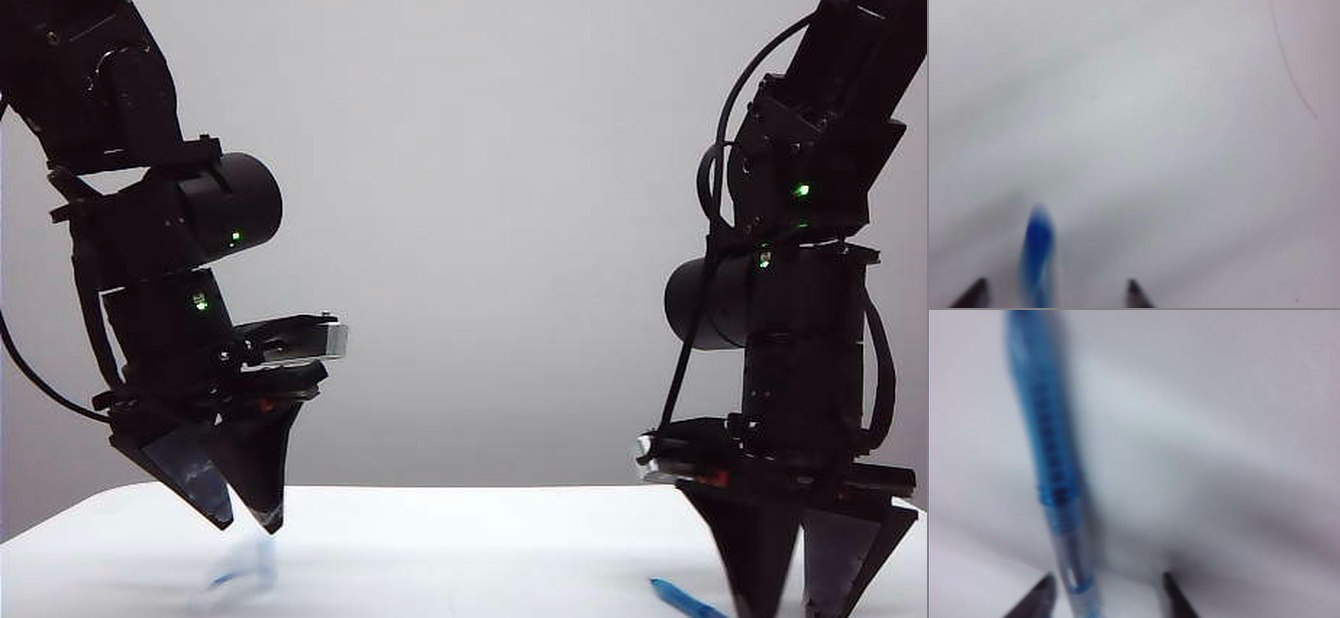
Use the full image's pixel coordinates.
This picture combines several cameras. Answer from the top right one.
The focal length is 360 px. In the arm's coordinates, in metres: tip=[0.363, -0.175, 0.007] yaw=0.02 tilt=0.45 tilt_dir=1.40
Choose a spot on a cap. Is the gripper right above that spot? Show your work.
Cap: pixel (1039, 262)
Going straight down, the gripper lands at: (1057, 230)
Gap right in the image ≈ -0.007 m
Gap up in the image ≈ -0.014 m
Image right, in the arm's axes = (cos(yaw), sin(yaw)) = (cos(0.02), sin(0.02)) = (1.000, 0.020)
Image up, in the arm's axes = (-sin(yaw), cos(yaw)) = (-0.020, 1.000)
Move = gap right × image right + gap up × image up = -0.007 × (1.000, 0.020) + (-0.014) × (-0.020, 1.000) = (-0.007, -0.014) m
Target = tip + move = (0.363, -0.175) + (-0.007, -0.014) = (0.356, -0.189) m
Distance to move = √((-0.007)² + (-0.014)²) = 0.016 m
Lined up (within 0.02 m)? 0.016 < 0.02, so yes
